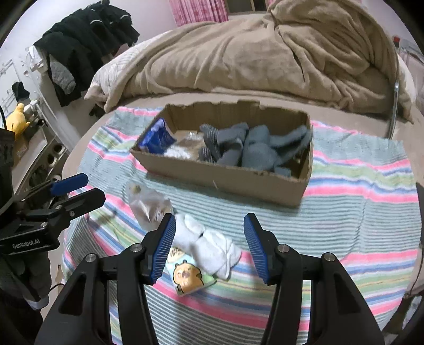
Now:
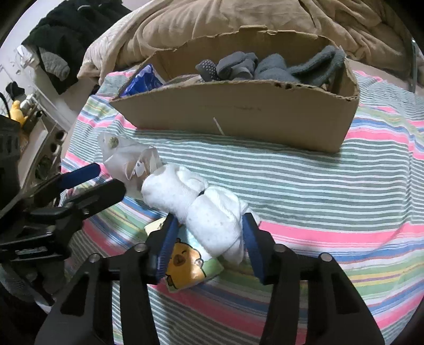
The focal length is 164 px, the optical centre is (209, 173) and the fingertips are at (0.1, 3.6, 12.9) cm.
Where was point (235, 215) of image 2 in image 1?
[223, 249]
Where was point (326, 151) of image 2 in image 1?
[289, 205]
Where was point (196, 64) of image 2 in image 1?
[200, 124]
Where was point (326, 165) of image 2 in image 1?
[288, 215]
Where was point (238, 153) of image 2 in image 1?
[227, 205]
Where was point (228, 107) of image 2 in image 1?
[223, 177]
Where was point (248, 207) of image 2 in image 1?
[232, 243]
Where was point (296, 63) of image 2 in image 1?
[278, 133]
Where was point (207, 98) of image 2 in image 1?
[210, 171]
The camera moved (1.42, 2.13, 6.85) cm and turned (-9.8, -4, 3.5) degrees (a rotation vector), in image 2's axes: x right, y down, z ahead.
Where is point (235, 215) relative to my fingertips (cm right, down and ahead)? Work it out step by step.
Same point in image 1: (223, 249)
Lens distortion: small
With the camera's turn undone = (223, 249) rotated by (9.8, 4, -3.5) degrees = (237, 216)
Disparity in x = 237 - 235 = 2 px, too small to triangulate
Depth by eye ~ 10.8 cm
Right of the camera = (x - centre x) * depth / focal length = (235 - 209) * 10.8 / 164 = 1.7 cm
Down from the camera = (y - centre y) * depth / focal length = (215 - 173) * 10.8 / 164 = 2.8 cm
Offset = (right, down, depth) - fingertips = (1.7, 2.8, 10.8) - (0.1, 3.6, 12.9) = (1.6, -0.8, -2.1) cm
Between the fingers? maybe
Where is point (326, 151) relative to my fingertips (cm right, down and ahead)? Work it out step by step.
Same point in image 1: (289, 205)
Lens distortion: too large to triangulate
Depth by eye ~ 11.1 cm
Right of the camera ~ 9.9 cm
Down from the camera ~ -1.9 cm
Offset = (right, down, depth) - fingertips = (9.9, -1.9, 11.1) - (0.1, 3.6, 12.9) = (9.8, -5.5, -1.8) cm
Between the fingers? no
